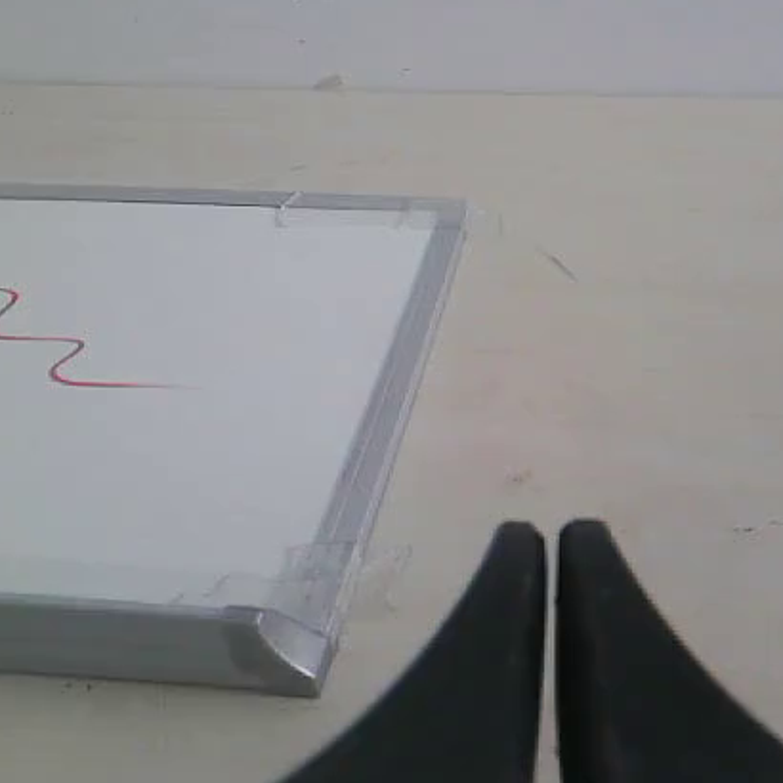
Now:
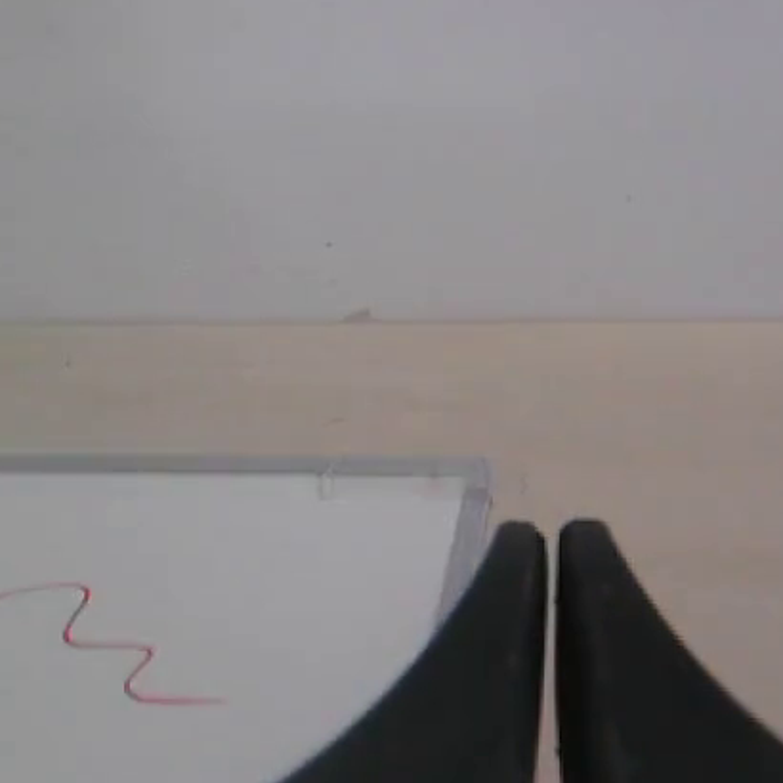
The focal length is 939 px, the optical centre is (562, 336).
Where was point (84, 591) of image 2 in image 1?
[12, 294]
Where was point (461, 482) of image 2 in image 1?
[433, 215]
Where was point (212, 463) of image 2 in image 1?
[162, 193]
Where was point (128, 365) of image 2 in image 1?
[76, 112]
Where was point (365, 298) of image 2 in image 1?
[336, 57]
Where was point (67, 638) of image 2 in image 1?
out of view
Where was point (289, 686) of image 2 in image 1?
[233, 377]
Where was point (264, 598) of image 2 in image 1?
[211, 305]
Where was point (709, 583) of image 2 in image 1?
[697, 307]
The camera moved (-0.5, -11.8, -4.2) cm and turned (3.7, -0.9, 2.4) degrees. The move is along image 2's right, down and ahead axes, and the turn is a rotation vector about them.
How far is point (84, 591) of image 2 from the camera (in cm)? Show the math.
Match in image 1: (12, 294)
Lens distortion: small
Corrected for the turn = (12, 294) rotated by (-3.7, 0.9, -2.4) degrees = (32, 377)
Parallax in y = 377 - 591 = -214 px
Pixels from centre = 377 - 336 = 41 px
Depth = (focal length * move down - pixels from centre * move ahead) / parallax = (939 * (-11.8) - 41 * (-4.2)) / (-214) = (-11080.2 - (-172.2)) / (-214) = -10908 / (-214) = 51.0 cm
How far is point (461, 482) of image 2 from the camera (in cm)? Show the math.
Match in image 1: (433, 215)
Lens distortion: small
Corrected for the turn = (433, 215) rotated by (-3.7, 0.9, -2.4) degrees = (445, 282)
Parallax in y = 282 - 482 = -200 px
Pixels from centre = 282 - 336 = -54 px
Depth = (focal length * move down - pixels from centre * move ahead) / parallax = (939 * (-11.8) - (-54) * (-4.2)) / (-200) = (-11080.2 - 226.8) / (-200) = -11307 / (-200) = 56.5 cm
